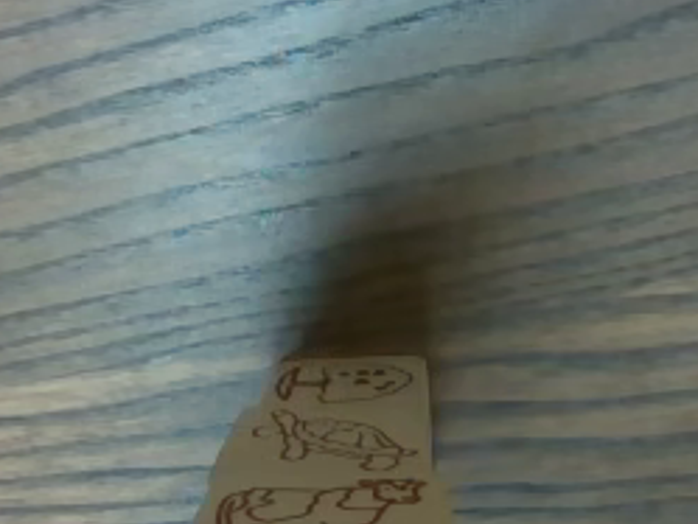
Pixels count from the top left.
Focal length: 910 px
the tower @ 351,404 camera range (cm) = 14.7
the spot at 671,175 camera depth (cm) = 16.8
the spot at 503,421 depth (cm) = 17.8
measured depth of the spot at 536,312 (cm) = 17.4
